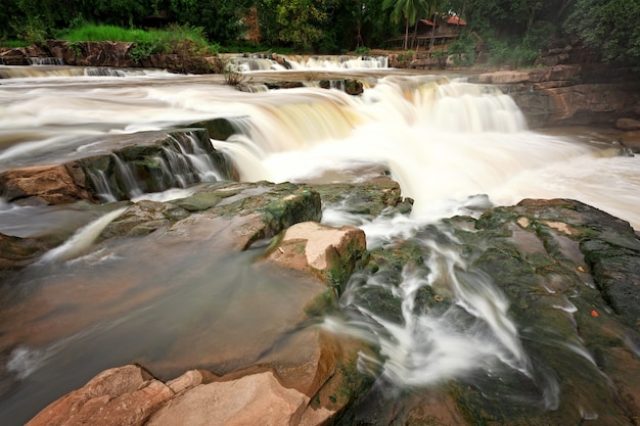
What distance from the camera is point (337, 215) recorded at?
4426 mm

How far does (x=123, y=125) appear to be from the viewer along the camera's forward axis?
6.09 m

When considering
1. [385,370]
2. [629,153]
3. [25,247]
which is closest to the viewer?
[385,370]

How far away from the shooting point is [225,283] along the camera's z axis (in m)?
2.61

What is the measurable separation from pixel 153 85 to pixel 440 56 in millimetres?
16244

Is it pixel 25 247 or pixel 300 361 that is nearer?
pixel 300 361

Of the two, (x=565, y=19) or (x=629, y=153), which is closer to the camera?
(x=629, y=153)

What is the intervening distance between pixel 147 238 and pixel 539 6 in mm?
18314

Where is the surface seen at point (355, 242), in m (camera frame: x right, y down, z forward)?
(0.33, 0.27, 3.10)

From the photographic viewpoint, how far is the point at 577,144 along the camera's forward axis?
9570mm

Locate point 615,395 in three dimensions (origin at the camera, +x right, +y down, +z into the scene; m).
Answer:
(1.81, 1.12, 2.05)

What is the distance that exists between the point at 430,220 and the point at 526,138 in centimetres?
739

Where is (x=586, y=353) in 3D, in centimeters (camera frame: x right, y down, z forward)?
(188, 99, 237)

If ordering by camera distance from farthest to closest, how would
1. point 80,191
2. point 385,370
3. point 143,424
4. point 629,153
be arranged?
1. point 629,153
2. point 80,191
3. point 385,370
4. point 143,424

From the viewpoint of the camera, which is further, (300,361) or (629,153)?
(629,153)

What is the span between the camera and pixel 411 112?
10461mm

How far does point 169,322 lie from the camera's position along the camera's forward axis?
7.32 feet

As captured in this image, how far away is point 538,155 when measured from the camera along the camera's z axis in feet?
28.4

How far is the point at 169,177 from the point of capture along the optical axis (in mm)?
4609

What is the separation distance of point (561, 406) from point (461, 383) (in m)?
0.56

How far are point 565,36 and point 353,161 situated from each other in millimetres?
13487

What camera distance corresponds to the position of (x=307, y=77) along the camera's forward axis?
44.2 feet

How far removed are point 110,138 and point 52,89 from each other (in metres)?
5.78
